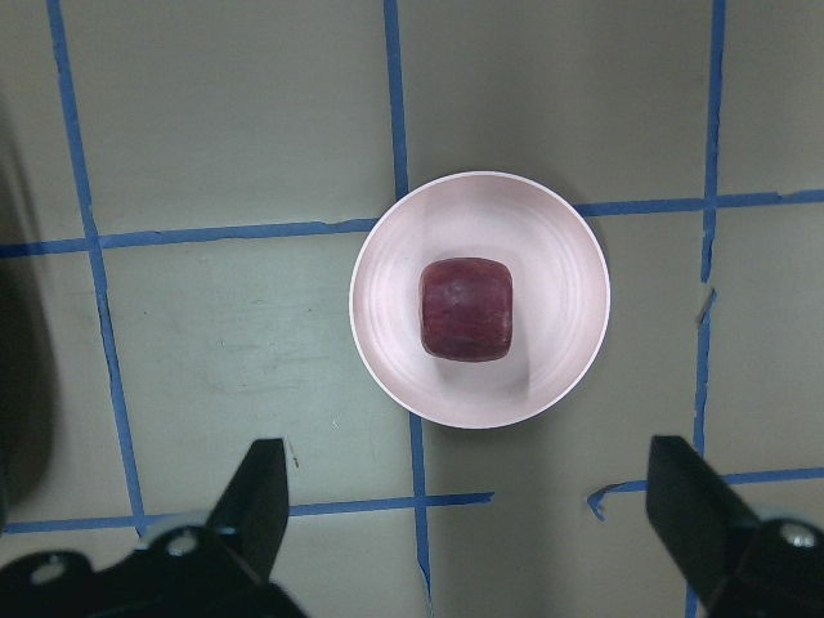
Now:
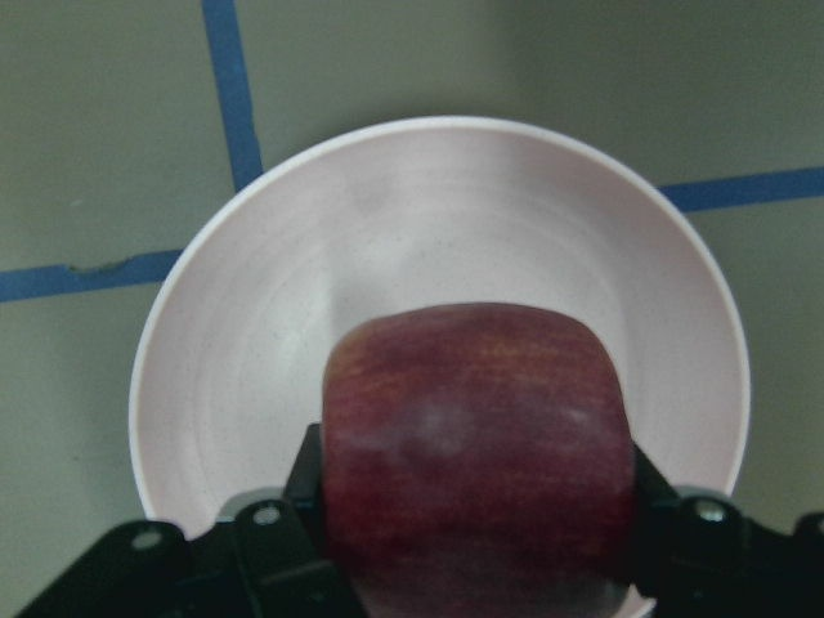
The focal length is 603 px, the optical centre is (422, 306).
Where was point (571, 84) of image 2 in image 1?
[537, 158]
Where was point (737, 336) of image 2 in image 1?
[601, 266]
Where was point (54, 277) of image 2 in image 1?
[315, 227]
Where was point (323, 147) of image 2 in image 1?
[438, 179]
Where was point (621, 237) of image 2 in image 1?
[555, 223]
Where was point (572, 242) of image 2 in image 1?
[535, 224]
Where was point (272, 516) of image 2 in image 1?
on the gripper
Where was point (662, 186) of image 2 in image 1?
[576, 203]
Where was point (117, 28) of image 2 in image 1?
[356, 128]
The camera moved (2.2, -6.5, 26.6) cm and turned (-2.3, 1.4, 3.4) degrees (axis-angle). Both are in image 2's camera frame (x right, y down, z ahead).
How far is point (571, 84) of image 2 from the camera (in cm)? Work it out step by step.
Match in image 1: (537, 158)
Lens distortion: small
With the camera's turn undone = (537, 158) rotated by (2.3, -1.4, -3.4) degrees = (513, 127)
Parallax in x = 513 - 571 = -58 px
Pixels from centre = 513 - 422 = 91 px
Depth = (focal length × move right - pixels from centre × move ahead) / parallax = (603 × 2.2 - 91 × 26.6) / (-58) = (1326.6 - 2420.6) / (-58) = -1094 / (-58) = 18.9 cm
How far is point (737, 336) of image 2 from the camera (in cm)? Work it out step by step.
Match in image 1: (601, 266)
Lens distortion: small
With the camera's turn undone = (601, 266) rotated by (2.3, -1.4, -3.4) degrees = (582, 232)
Parallax in x = 582 - 737 = -155 px
Pixels from centre = 582 - 422 = 160 px
Depth = (focal length × move right - pixels from centre × move ahead) / parallax = (603 × 2.2 - 160 × 26.6) / (-155) = (1326.6 - 4256) / (-155) = -2929.4 / (-155) = 18.9 cm
